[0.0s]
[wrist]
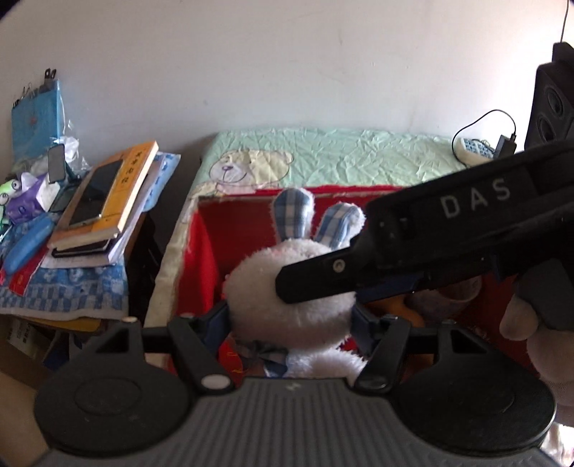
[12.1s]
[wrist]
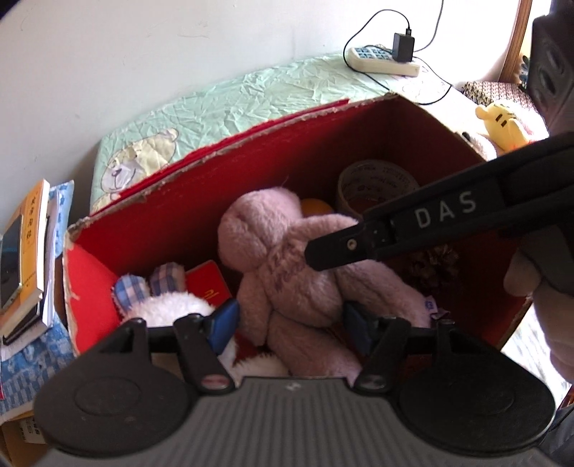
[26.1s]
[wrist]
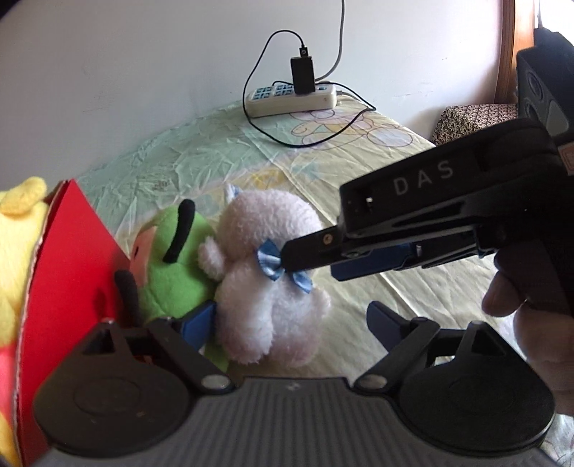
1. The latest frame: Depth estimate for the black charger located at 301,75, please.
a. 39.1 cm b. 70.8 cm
a.
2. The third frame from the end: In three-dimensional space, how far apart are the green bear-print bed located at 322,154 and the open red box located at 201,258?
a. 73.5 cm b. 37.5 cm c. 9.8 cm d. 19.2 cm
b.
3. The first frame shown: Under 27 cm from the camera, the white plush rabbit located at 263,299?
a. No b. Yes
b.
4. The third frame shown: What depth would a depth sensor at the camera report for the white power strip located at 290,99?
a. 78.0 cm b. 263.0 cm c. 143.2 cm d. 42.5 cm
d.
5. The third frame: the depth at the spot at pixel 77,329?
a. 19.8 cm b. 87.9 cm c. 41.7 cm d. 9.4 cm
d.
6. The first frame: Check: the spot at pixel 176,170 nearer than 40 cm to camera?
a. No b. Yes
a.
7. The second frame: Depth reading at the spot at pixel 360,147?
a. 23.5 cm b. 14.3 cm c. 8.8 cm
a.
